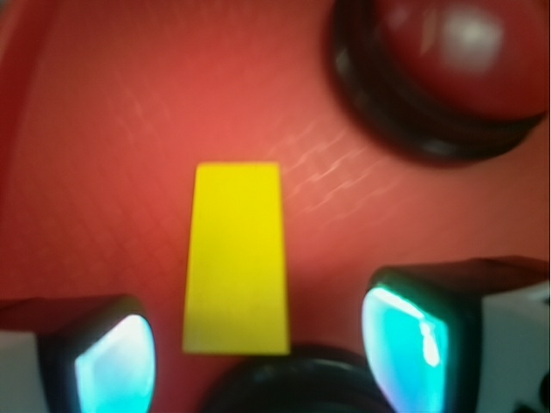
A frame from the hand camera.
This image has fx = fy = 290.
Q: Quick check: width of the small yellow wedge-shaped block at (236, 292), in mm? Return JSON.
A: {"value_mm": 29}
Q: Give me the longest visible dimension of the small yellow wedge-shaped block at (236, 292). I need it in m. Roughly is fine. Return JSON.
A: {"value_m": 0.06}
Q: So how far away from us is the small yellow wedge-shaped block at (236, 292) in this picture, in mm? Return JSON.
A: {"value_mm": 82}
